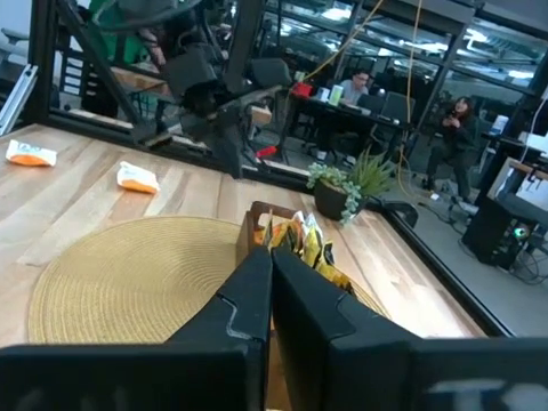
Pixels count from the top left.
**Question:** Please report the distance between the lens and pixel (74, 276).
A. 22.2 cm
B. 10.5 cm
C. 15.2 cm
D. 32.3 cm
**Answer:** D. 32.3 cm

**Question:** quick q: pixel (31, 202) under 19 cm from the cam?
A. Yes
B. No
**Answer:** B. No

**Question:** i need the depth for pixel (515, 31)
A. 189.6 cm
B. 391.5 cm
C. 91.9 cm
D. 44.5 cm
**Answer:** B. 391.5 cm

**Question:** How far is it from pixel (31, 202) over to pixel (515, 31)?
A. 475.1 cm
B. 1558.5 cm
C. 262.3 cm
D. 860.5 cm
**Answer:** A. 475.1 cm

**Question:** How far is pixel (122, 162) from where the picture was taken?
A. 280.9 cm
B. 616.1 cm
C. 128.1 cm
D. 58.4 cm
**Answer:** D. 58.4 cm

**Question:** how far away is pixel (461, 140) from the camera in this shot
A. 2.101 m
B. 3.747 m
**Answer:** B. 3.747 m

